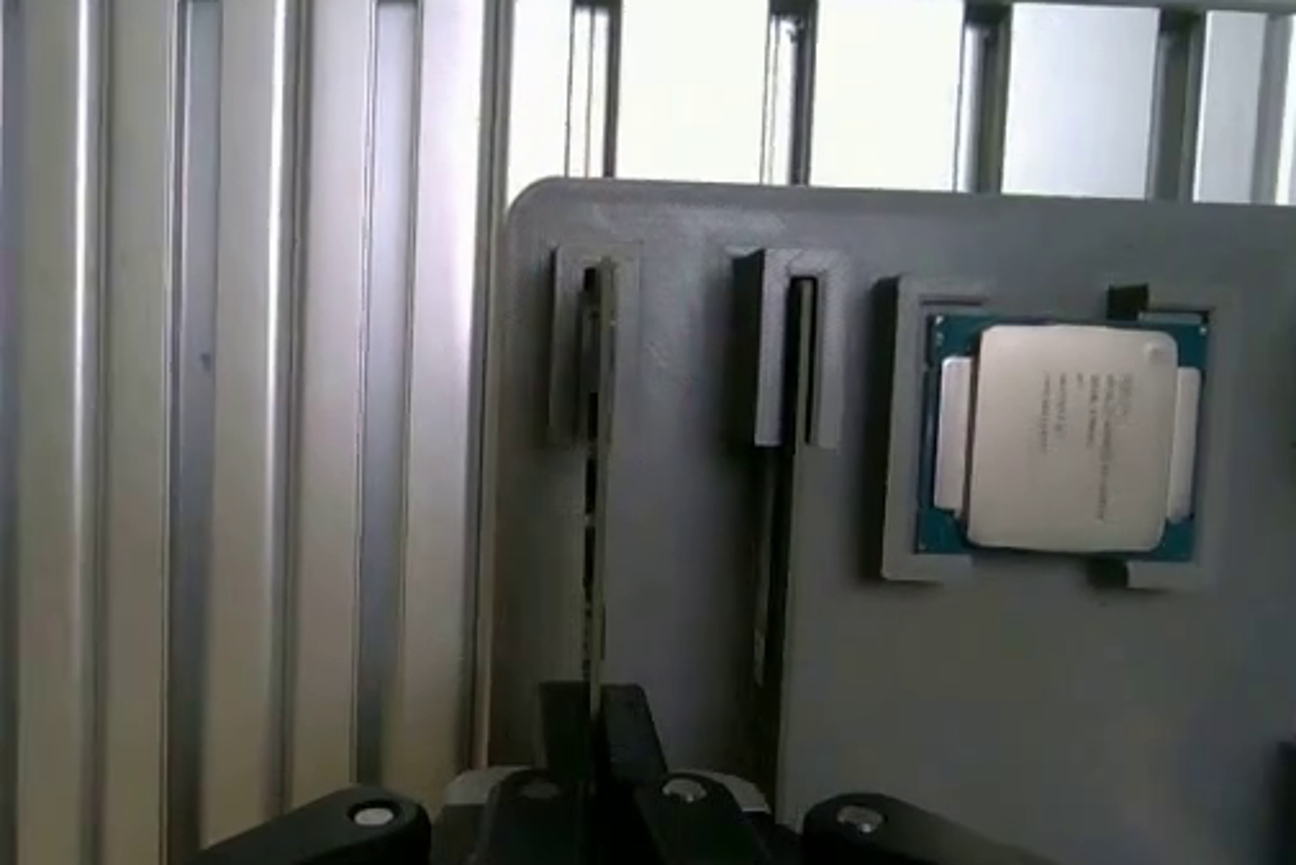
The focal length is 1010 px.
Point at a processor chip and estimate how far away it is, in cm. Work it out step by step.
Pixel: (1068, 440)
Endpoints: (1064, 553), (1079, 325)
Size in pixels = sqrt((1079 - 1064)^2 + (553 - 325)^2) = 228 px
True size: about 4.2 cm
Distance = focal length * true size / size in pixels = 1010 * 4.2 / 228 = 18.6 cm
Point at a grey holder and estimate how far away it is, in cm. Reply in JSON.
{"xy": [1020, 748], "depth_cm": 20.2}
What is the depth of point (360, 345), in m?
0.208
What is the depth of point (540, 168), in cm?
20.5
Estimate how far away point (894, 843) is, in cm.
9.7
